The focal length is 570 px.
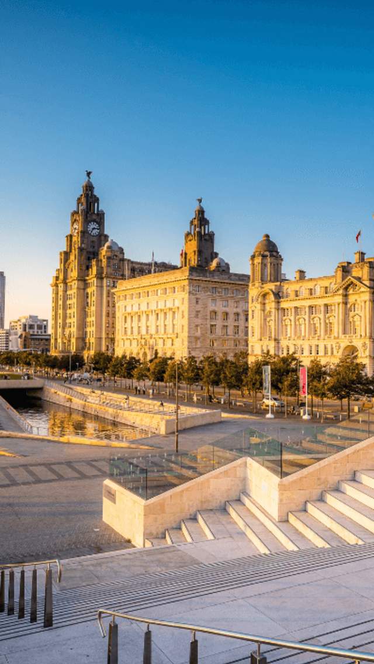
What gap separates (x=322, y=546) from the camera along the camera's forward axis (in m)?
14.5

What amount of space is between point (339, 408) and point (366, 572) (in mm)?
49483

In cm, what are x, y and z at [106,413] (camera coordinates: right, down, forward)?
(-934, 941, 6619)

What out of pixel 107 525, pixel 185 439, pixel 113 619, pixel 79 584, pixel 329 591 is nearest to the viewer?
pixel 113 619

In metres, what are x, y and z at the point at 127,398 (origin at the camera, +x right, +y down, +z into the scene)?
(-6.87, 7.61, 65.81)

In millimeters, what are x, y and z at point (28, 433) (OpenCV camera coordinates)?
(-12438, 8024, 45125)

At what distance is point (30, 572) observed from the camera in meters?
13.6

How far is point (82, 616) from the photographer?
9.30 m

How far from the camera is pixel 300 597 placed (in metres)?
9.80

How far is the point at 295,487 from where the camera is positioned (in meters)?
17.8

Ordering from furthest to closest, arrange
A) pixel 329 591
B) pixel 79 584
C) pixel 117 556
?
pixel 117 556
pixel 79 584
pixel 329 591

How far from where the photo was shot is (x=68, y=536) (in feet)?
61.8

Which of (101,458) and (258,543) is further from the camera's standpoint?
(101,458)

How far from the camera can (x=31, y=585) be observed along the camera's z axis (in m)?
11.3

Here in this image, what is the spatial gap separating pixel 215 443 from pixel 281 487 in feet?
14.0

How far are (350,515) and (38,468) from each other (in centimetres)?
1836

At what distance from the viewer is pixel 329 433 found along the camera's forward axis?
65.4 feet

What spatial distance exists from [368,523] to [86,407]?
6035 cm

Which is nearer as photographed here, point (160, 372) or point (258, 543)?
point (258, 543)

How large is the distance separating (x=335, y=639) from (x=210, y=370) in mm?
57655

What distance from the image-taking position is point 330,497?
1756 cm

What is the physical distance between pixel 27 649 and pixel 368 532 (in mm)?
9529

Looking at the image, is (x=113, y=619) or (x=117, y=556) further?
(x=117, y=556)
